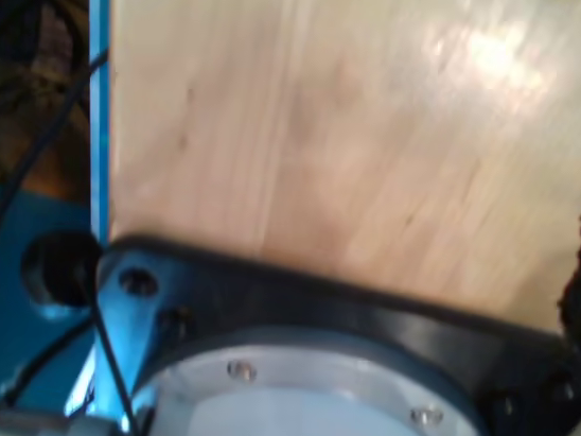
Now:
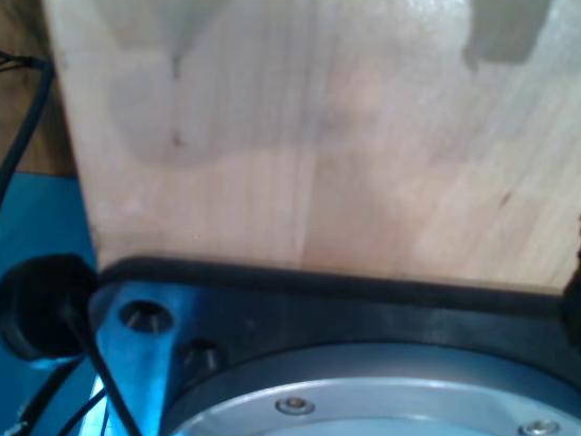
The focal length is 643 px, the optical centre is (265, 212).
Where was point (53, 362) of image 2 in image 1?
[60, 310]
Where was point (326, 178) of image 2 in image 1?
[284, 187]
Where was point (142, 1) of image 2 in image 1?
[174, 45]
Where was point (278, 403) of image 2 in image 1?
[229, 366]
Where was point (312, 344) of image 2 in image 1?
[261, 319]
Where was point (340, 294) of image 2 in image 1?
[287, 282]
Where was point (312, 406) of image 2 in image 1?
[255, 372]
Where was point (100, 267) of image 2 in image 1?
[110, 237]
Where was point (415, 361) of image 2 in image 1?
[335, 340]
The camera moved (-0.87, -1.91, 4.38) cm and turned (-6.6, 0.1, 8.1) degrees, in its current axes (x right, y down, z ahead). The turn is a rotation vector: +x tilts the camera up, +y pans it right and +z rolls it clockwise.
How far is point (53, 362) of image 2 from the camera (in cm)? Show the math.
In image 1: (60, 310)
Lens distortion: small
Without the rotation = (60, 310) rotated by (6.6, -0.1, -8.1) degrees = (72, 263)
Parallax in y = 263 - 362 = -99 px
Pixels from centre = 263 - 212 = 51 px
Depth = (focal length * move down - pixels from centre * move ahead) / parallax = (643 * (-1.91) - 51 * 4.38) / (-99) = (-1228.13 - 223.38) / (-99) = -1451.51 / (-99) = 14.7 cm
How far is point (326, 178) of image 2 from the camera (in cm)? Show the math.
In image 1: (284, 187)
Lens distortion: small
Without the rotation = (284, 187) rotated by (6.6, -0.1, -8.1) degrees = (274, 110)
Parallax in y = 110 - 178 = -68 px
Pixels from centre = 110 - 212 = -102 px
Depth = (focal length * move down - pixels from centre * move ahead) / parallax = (643 * (-1.91) - (-102) * 4.38) / (-68) = (-1228.13 - (-446.76)) / (-68) = -781.37 / (-68) = 11.5 cm
